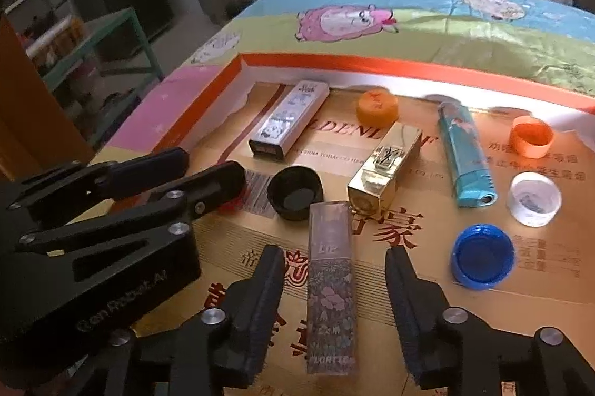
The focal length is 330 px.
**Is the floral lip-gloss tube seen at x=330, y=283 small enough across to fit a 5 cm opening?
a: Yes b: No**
a

